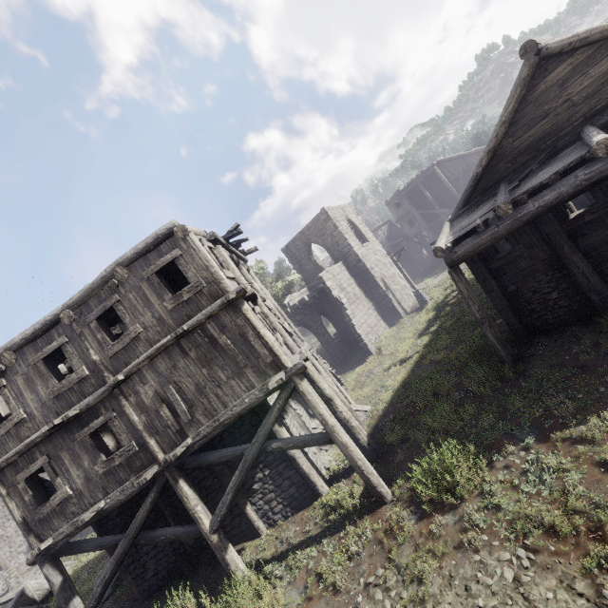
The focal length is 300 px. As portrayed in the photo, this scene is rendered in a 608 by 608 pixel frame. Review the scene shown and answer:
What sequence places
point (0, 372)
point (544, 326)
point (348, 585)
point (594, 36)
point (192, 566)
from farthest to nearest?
point (544, 326) → point (192, 566) → point (0, 372) → point (594, 36) → point (348, 585)

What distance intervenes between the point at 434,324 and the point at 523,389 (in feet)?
36.5

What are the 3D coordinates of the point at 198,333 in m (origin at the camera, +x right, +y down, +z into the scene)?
(-3.14, 0.89, 9.00)

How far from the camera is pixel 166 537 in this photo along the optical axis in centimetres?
896

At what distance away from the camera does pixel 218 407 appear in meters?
8.99

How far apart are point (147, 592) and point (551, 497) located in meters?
13.4

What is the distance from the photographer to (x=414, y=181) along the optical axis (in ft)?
117

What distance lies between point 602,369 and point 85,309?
47.6ft

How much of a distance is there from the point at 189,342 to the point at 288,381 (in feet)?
10.4

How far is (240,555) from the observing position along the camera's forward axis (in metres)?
10.3

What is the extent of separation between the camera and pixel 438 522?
6.79m

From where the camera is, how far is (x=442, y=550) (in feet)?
20.4

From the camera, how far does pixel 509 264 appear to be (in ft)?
36.5

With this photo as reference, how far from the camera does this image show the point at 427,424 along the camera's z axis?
31.7 ft

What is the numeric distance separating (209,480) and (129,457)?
322cm

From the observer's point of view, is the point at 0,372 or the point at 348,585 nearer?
the point at 348,585

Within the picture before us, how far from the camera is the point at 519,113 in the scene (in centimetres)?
931

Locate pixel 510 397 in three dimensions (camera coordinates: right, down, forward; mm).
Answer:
(6133, 2778, 9023)

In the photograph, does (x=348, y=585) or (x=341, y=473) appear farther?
(x=341, y=473)

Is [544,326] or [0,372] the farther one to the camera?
[544,326]

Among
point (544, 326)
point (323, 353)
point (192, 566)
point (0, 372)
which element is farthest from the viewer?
point (323, 353)

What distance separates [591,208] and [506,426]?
697 cm

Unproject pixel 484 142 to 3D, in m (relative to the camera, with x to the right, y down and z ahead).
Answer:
(27.16, -24.17, 45.62)
